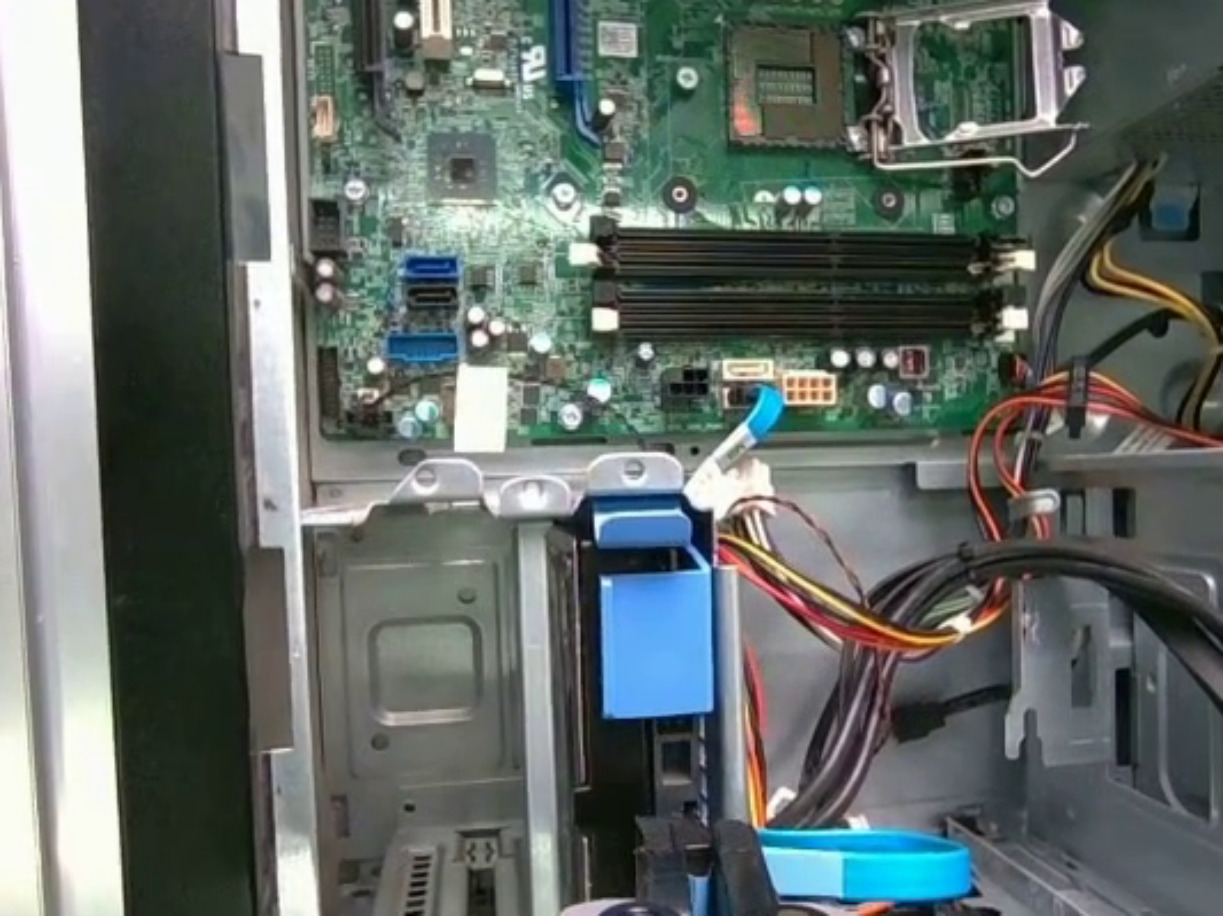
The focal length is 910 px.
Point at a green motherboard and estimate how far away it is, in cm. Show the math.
Pixel: (687, 97)
Opposite edges: (310, 197), (1015, 197)
Apparent size = 1015 - 310 = 705 px
Physical size ≈ 24.4 cm
Distance = focal length * physical size / apparent size = 910 * 24.4 / 705 = 31.5 cm
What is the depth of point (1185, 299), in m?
0.28
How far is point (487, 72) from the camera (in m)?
0.29
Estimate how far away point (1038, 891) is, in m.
0.28
